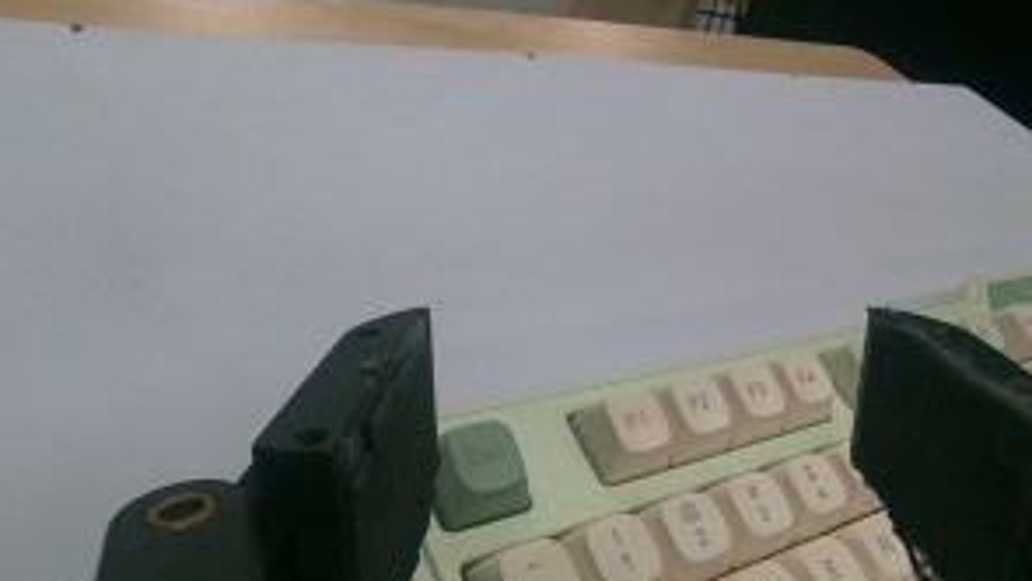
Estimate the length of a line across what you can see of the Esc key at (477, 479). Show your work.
Real size ~ 1.9 cm
Opposite edges: (464, 424), (488, 520)
Apparent size = sqrt((488 - 464)**2 + (520 - 424)**2) = 99 px
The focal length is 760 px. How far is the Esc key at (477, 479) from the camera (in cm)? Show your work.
Distance from the camera = focal length * real size / apparent size = 760 * 1.9 / 99 = 14.6 cm
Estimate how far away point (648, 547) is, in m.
0.144
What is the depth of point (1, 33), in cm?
26.4
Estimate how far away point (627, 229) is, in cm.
29.2
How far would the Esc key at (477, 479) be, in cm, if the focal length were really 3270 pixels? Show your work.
Distance from the camera = focal length * real size / apparent size = 3270 * 1.9 / 99 = 62.8 cm
